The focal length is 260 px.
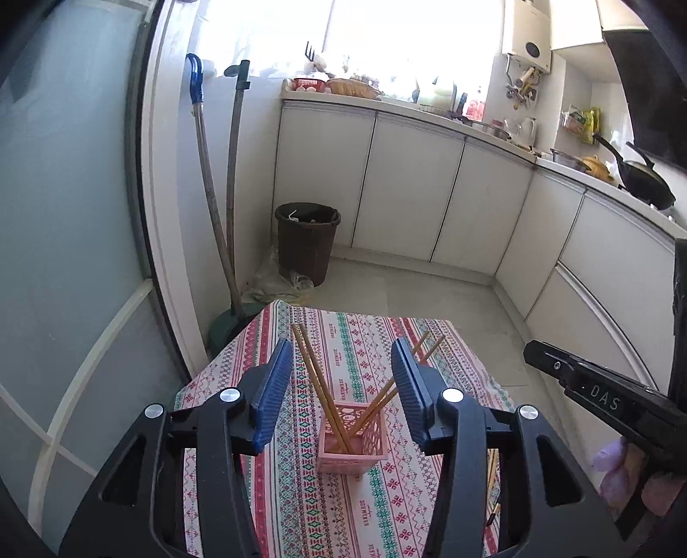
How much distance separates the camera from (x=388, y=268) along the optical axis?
1341 millimetres

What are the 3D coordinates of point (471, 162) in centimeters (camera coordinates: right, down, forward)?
(57.4, -52.6, 100.4)

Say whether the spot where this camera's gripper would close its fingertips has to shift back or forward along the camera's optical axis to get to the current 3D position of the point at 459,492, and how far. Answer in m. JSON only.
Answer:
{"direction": "back", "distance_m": 0.089}

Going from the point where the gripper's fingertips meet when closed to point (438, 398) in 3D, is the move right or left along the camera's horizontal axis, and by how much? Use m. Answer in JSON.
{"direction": "right", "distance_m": 0.031}

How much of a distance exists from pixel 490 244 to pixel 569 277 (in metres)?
0.522

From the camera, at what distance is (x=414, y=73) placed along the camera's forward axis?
124.2 centimetres

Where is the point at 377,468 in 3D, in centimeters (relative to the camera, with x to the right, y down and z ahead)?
(4.9, 27.6, 31.5)

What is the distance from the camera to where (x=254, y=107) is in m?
0.703

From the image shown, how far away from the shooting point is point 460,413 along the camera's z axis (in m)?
0.068

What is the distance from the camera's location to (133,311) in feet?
0.846

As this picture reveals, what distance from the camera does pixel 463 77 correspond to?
3.912 ft

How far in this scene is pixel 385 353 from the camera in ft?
1.673

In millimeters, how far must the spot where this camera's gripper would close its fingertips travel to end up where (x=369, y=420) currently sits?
222

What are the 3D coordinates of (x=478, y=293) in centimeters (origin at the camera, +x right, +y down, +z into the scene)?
(72.8, 7.3, 129.2)

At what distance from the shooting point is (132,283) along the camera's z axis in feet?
0.856

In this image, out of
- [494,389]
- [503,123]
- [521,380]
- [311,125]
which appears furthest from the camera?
[503,123]

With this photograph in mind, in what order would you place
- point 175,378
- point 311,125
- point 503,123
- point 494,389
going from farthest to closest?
point 503,123 → point 311,125 → point 494,389 → point 175,378

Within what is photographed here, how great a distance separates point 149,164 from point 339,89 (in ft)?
3.446

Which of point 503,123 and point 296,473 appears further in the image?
point 503,123

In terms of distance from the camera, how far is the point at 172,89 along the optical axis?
213mm

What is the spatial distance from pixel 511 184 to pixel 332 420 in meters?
1.274

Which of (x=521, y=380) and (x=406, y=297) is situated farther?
(x=406, y=297)

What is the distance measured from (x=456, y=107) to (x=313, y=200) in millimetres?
1034

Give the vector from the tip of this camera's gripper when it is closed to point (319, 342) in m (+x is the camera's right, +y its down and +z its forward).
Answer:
(-0.047, 0.087, 0.378)

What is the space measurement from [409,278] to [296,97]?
1.009 meters

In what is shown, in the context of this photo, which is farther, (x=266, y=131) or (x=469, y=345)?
(x=469, y=345)

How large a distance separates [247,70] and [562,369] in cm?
65.4
